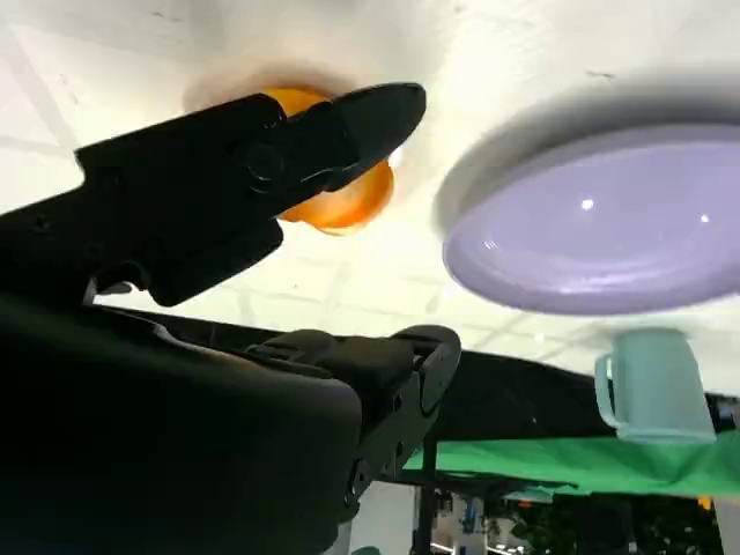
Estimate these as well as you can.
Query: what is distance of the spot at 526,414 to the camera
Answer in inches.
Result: 34.3 in
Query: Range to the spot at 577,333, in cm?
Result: 44.7 cm
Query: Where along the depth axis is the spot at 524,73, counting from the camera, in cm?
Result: 18.0 cm
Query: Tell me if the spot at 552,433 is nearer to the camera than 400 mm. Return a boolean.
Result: False
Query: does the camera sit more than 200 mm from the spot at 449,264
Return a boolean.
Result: True
